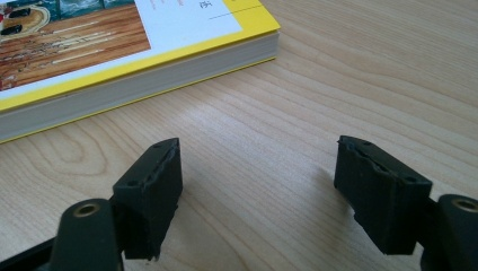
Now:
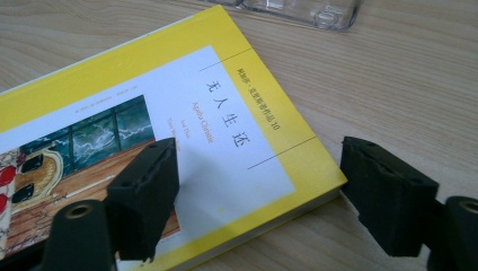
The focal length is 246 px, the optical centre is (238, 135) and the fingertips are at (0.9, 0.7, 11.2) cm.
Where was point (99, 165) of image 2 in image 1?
[83, 16]
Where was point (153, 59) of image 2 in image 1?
out of view
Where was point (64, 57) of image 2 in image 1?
out of view
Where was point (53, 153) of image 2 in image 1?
[41, 8]
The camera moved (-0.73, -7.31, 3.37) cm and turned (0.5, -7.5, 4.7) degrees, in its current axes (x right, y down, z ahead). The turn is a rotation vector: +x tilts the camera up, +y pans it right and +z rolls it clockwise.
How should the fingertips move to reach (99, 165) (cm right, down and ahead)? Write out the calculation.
In image 1: (83, 16)
Lens distortion: small
Without the rotation = (83, 16) rotated by (-0.5, 7.5, -4.7) degrees = (117, 38)
Disparity in y = 38 − 165 = -127 px
Pixels from centre = 38 − 135 = -97 px
Depth = (focal length × move down − pixels from centre × move ahead) / disparity = (246 × (-7.31) − (-97) × 3.37) / (-127) = (-1798.26 − (-326.89)) / (-127) = -1471.37 / (-127) = 11.6 cm
Right of the camera = (x − centre x) × depth / focal length = (99 − 238) × 11.6 / 246 = -6.6 cm
Down from the camera = (y − centre y) × depth / focal length = (165 − 135) × 11.6 / 246 = 1.4 cm
Offset = (right, down, depth) − fingertips = (-6.6, 1.4, 11.6) − (0.9, 0.7, 11.2) = (-7.5, 0.7, 0.4) cm
Between the fingers? no
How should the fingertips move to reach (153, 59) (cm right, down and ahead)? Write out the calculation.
In image 1: out of view, so can't triangulate
Depth by eye ≈ 15.2 cm
Right of the camera = (x − centre x) × depth / focal length = (153 − 238) × 15.2 / 246 = -5.3 cm
Down from the camera = (y − centre y) × depth / focal length = (59 − 135) × 15.2 / 246 = -4.7 cm
Offset = (right, down, depth) − fingertips = (-5.3, -4.7, 15.2) − (0.9, 0.7, 11.2) = (-6.2, -5.4, 4.0) cm
Between the fingers? no
